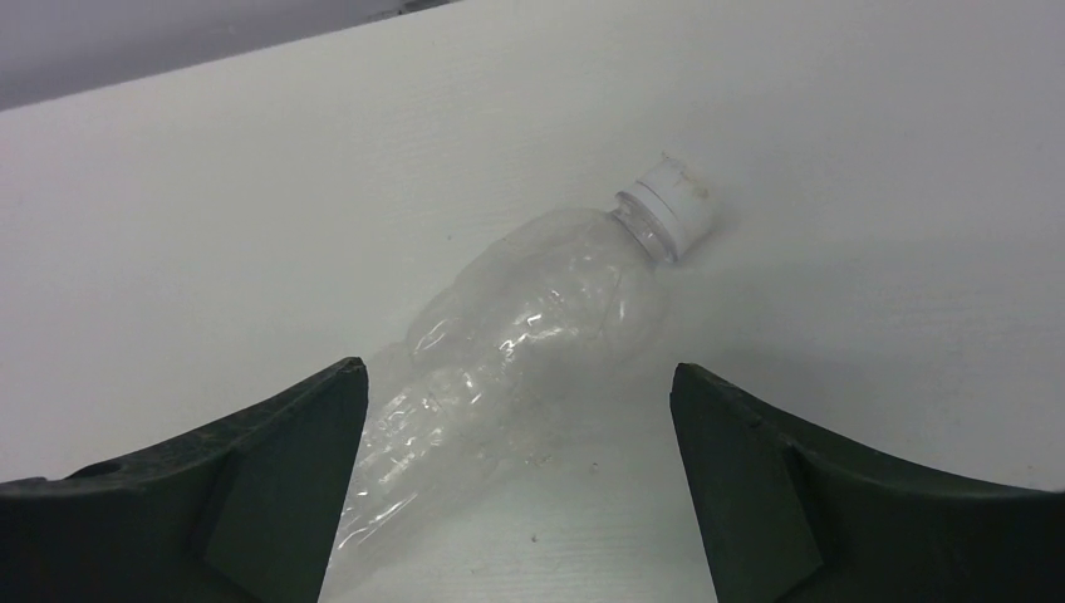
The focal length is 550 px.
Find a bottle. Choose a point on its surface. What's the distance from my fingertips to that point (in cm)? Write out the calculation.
Where the fingertips would meet: at (517, 367), depth ≈ 14.9 cm
Bottle: at (549, 310), depth ≈ 22.4 cm
Ahead = object depth − fingertip depth = 22.4 − 14.9 = 7.5 cm
Right of the fingertips ≈ 1.2 cm
Down from the fingertips ≈ -1.4 cm
Distance = √(ahead² + right² + down²) = √(7.5² + 1.2² + (-1.4)²) = 7.7 cm
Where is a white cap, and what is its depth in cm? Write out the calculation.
Pixel: (667, 194)
Edge pixels: (646, 174), (699, 239)
Size in pixels = √((699 − 646)² + (239 − 174)²) = 84 px
Real size ≈ 3.3 cm
Depth = focal length × real size ÷ size in pixels = 550 × 3.3 ÷ 84 = 21.6 cm
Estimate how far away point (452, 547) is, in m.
0.229
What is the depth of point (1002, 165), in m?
0.197
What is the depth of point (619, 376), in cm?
22.1
